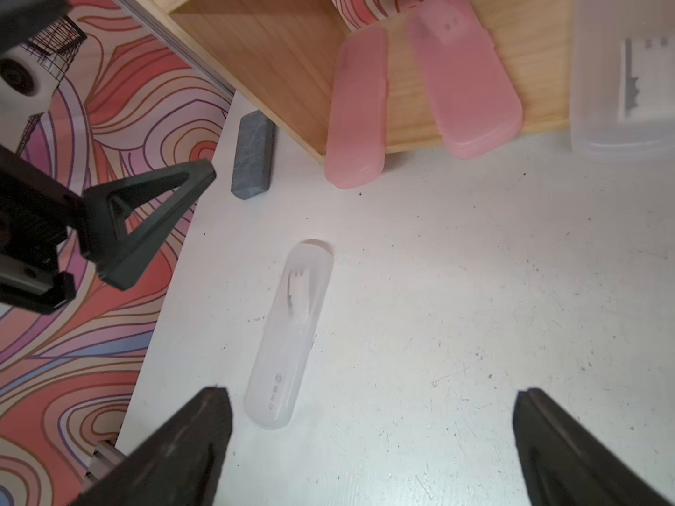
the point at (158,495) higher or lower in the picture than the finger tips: lower
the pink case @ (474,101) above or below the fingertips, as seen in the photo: above
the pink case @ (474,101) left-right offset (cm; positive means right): +9
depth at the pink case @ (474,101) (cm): 30
